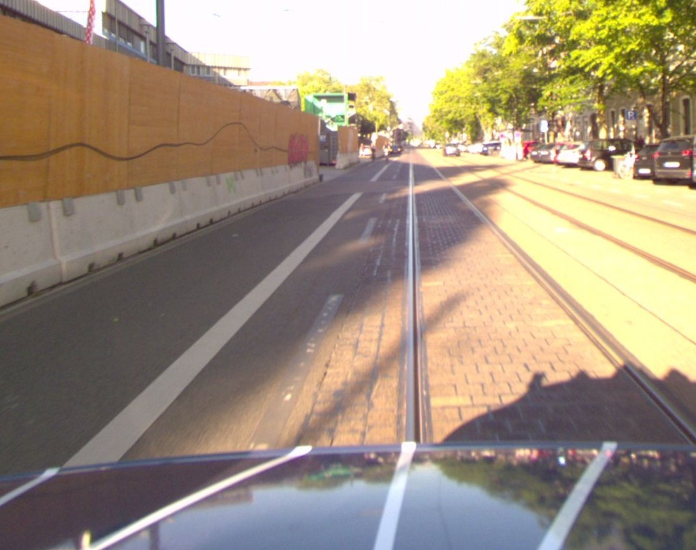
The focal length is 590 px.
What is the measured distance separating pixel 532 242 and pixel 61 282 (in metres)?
6.72

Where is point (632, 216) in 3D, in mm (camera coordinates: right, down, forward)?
(6181, -1231, 12309)

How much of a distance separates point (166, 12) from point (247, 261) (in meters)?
14.7

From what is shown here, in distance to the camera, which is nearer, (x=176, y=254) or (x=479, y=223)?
(x=176, y=254)

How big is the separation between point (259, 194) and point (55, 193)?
30.6 feet

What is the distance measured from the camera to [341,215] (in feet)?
45.8

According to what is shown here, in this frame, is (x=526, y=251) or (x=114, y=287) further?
(x=526, y=251)

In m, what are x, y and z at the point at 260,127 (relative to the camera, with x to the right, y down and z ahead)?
(-2.43, -4.22, 16.80)

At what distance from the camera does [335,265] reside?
8.52 metres

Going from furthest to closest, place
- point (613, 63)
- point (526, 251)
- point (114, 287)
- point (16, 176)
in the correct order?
point (613, 63) → point (526, 251) → point (114, 287) → point (16, 176)

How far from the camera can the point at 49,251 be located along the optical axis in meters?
7.54

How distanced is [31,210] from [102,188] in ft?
4.89

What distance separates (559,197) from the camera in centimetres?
1695

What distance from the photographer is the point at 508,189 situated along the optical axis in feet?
66.7

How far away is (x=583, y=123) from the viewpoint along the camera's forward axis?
159ft

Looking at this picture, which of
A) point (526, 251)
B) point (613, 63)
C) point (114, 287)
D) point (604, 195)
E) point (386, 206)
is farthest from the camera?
point (613, 63)

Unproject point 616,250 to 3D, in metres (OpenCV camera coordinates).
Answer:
(4.08, -0.37, 8.73)

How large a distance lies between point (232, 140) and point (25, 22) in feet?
116

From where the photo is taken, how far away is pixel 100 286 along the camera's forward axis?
27.0 feet

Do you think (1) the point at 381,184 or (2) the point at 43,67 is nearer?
(2) the point at 43,67

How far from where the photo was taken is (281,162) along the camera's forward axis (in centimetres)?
1971

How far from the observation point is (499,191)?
19167 mm

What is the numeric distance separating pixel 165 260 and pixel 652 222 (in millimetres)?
9116
